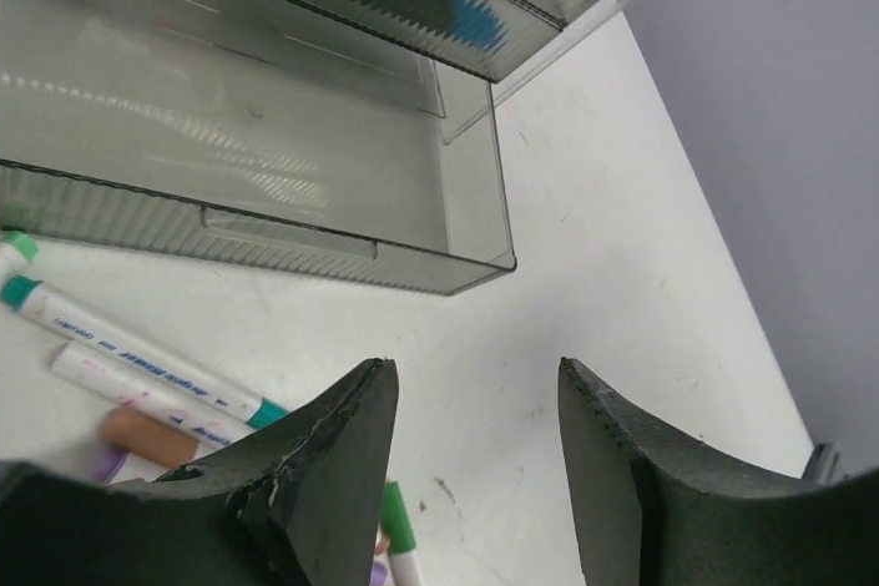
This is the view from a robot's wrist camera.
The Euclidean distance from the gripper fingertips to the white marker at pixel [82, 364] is 140 millimetres.
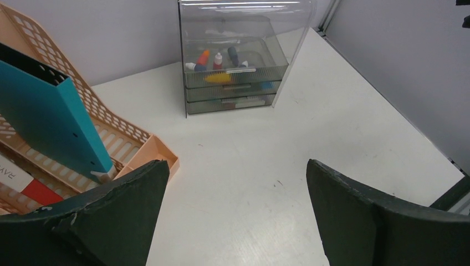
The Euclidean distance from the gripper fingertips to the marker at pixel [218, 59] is 395 millimetres.
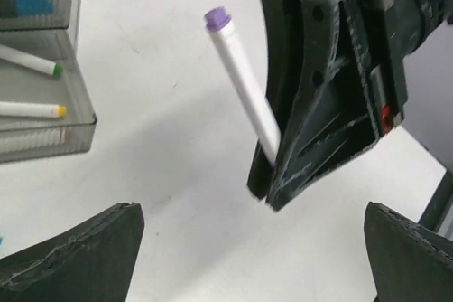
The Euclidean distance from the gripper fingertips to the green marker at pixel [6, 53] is 374 millimetres.
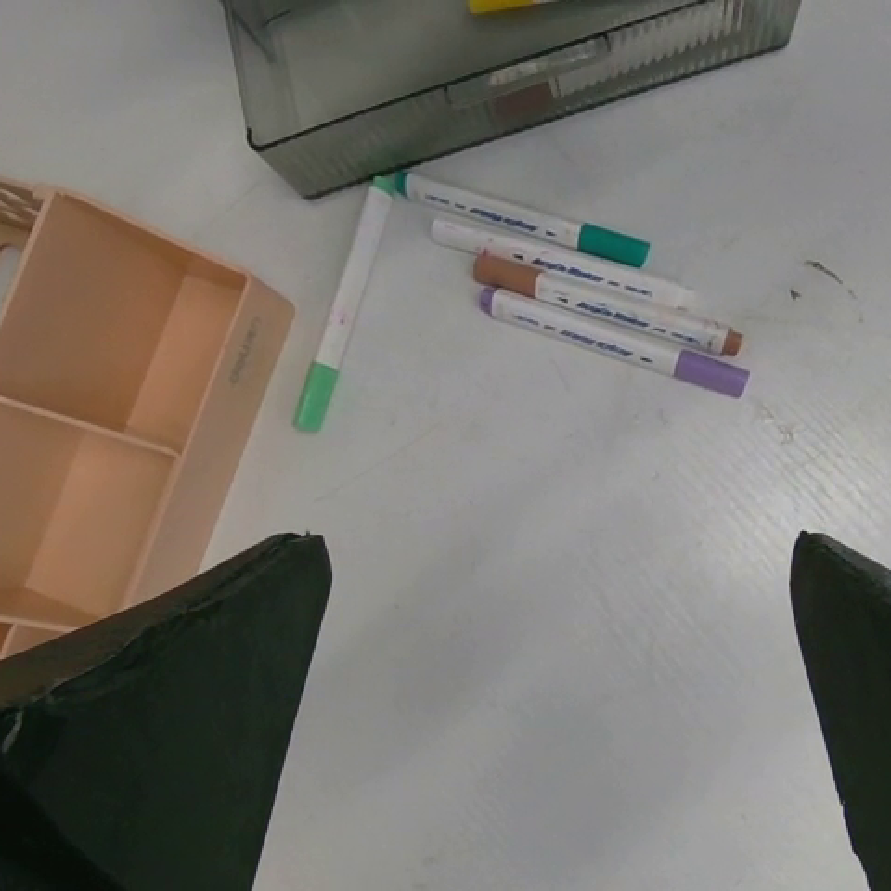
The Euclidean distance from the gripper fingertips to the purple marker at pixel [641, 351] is 213 millimetres.
